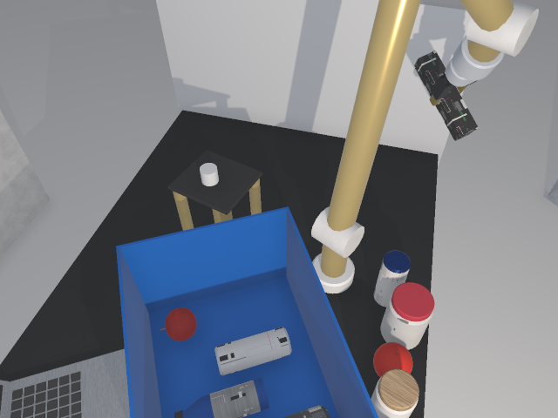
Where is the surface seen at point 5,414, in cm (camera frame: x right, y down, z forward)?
(-46.1, 34.8, 79.2)

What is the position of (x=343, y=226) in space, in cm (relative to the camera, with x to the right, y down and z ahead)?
(11.9, 3.3, 82.4)

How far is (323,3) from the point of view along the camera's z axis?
1.037 meters

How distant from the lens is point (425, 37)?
102.6 cm

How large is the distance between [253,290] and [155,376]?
9.81 inches

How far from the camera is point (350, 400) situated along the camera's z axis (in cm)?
67.5

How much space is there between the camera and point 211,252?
2.781 ft

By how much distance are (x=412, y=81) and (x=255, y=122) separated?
18.55 inches

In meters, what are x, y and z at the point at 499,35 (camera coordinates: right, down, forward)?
(0.323, -0.256, 0.647)

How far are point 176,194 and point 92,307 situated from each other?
301 mm

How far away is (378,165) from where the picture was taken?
1222 mm

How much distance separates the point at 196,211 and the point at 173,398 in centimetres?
44.9

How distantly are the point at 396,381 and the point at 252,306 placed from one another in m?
0.343

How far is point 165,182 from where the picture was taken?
1184 millimetres

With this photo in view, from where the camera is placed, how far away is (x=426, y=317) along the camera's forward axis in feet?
2.560

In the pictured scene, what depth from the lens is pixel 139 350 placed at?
2.379ft

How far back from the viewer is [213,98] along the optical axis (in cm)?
133.0

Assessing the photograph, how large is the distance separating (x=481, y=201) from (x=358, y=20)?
1320 millimetres
